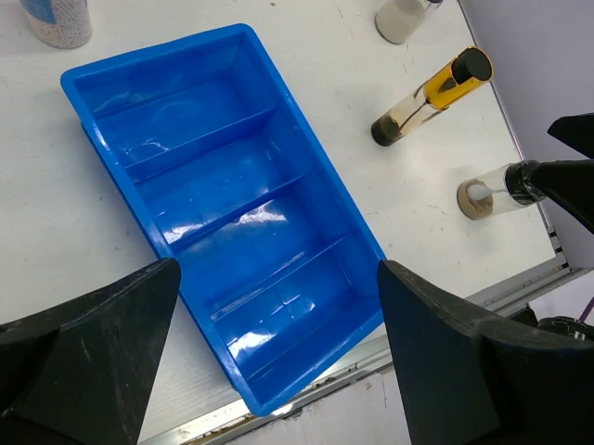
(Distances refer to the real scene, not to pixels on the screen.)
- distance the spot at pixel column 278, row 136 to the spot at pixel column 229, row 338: 23.6cm.
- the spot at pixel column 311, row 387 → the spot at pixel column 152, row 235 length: 25.5cm.
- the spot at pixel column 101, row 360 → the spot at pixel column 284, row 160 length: 37.3cm.
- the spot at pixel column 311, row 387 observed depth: 42.3cm.
